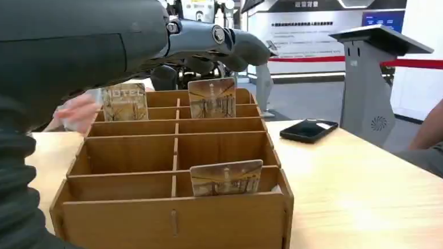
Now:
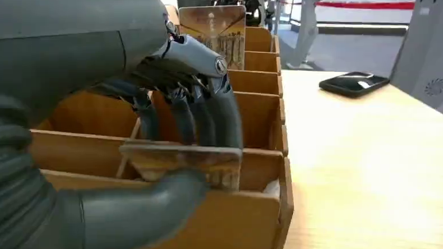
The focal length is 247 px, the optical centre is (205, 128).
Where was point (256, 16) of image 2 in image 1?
[216, 74]
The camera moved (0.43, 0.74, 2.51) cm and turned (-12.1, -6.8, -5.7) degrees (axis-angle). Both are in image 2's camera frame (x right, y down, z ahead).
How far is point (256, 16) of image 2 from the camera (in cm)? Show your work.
Match in image 1: (216, 74)
Lens distortion: small
With the camera's turn undone = (216, 74) rotated by (12.1, 6.8, 5.7) degrees = (256, 18)
Parallax in y = 18 - 16 = 2 px, too small to triangulate
Estimated depth ≈ 231.5 cm
